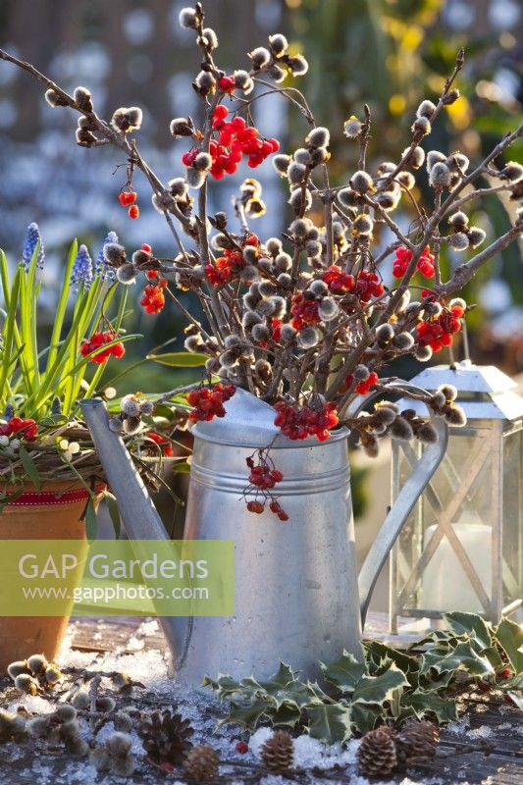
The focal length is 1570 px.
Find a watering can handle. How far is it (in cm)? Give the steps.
Pixel: (401, 499)
Edges: (362, 623), (425, 390)
Size in pixels = √((425 − 362)² + (623 − 390)²) = 241 px
Actual size ≈ 20.1 cm
Distance from the camera = focal length × actual size / size in pixels = 1570 × 20.1 / 241 = 130.9 cm
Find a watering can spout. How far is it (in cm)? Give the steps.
Pixel: (130, 502)
Edges: (93, 398), (183, 657)
Size in pixels = √((183 − 93)² + (657 − 398)²) = 274 px
Actual size ≈ 22.3 cm
Distance from the camera = focal length × actual size / size in pixels = 1570 × 22.3 / 274 = 127.8 cm
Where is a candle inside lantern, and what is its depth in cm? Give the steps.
Pixel: (451, 570)
Edges: (443, 610), (477, 515)
Size in pixels = √((477 − 443)² + (610 − 515)²) = 101 px
Actual size ≈ 9.0 cm
Distance from the camera = focal length × actual size / size in pixels = 1570 × 9.0 / 101 = 139.9 cm
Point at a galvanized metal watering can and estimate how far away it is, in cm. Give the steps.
Pixel: (267, 550)
Edges: (99, 400), (358, 656)
Size in pixels = √((358 − 99)² + (656 − 400)²) = 364 px
Actual size ≈ 29.0 cm
Distance from the camera = focal length × actual size / size in pixels = 1570 × 29.0 / 364 = 125.1 cm
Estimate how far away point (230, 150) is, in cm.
123.3
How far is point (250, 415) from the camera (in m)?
1.242
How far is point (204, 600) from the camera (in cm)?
126.5
